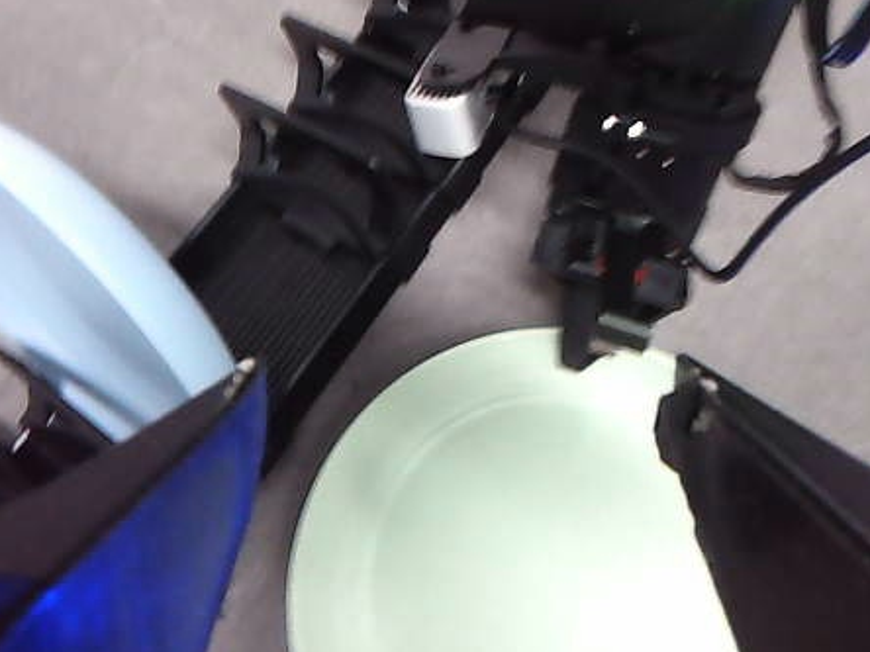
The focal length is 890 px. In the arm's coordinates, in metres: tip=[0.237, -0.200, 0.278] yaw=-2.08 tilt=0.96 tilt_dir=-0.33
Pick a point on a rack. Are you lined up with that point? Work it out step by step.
Rack: at (318, 230)
Spot straight below the gripper: (644, 643)
Offset right in the image ≈ -0.145 m
Offset up in the image ≈ 0.200 m
Image right, in the arm's axes = (cos(yaw), sin(yaw)) = (cos(-2.08), sin(-2.08)) = (-0.487, -0.873)
Image up, in the arm's axes = (-sin(yaw), cos(yaw)) = (0.873, -0.487)
Move = offset right × image right + offset up × image up = -0.145 × (-0.487, -0.873) + 0.200 × (0.873, -0.487) = (0.245, 0.029) m
Goal = tip + move = (0.237, -0.200) + (0.245, 0.029) = (0.482, -0.171) m
Distance to move = √(0.245² + 0.029²) = 0.247 m
Lined up (within 0.02 m)? 0.247 ≥ 0.02, so no
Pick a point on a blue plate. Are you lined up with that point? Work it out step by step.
Blue plate: at (44, 269)
Spot straight below the gripper: (644, 643)
Offset right in the image ≈ -0.249 m
Offset up in the image ≈ 0.157 m
Image right, in the arm's axes = (cos(yaw), sin(yaw)) = (cos(-2.08), sin(-2.08)) = (-0.487, -0.873)
Image up, in the arm's axes = (-sin(yaw), cos(yaw)) = (0.873, -0.487)
Move = offset right × image right + offset up × image up = -0.249 × (-0.487, -0.873) + 0.157 × (0.873, -0.487) = (0.258, 0.141) m
Goal = tip + move = (0.237, -0.200) + (0.258, 0.141) = (0.495, -0.059) m
Distance to move = √(0.258² + 0.141²) = 0.294 m
Lined up (within 0.02 m)? 0.294 ≥ 0.02, so no
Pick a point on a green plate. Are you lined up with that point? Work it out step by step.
Green plate: at (496, 541)
Spot straight below the gripper: (644, 643)
Offset right in the image ≈ -0.058 m
Offset up in the image ≈ 0.042 m
Image right, in the arm's axes = (cos(yaw), sin(yaw)) = (cos(-2.08), sin(-2.08)) = (-0.487, -0.873)
Image up, in the arm's axes = (-sin(yaw), cos(yaw)) = (0.873, -0.487)
Move = offset right × image right + offset up × image up = -0.058 × (-0.487, -0.873) + 0.042 × (0.873, -0.487) = (0.065, 0.030) m
Goal = tip + move = (0.237, -0.200) + (0.065, 0.030) = (0.302, -0.170) m
Distance to move = √(0.065² + 0.030²) = 0.072 m
Lined up (within 0.02 m)? 0.072 ≥ 0.02, so no
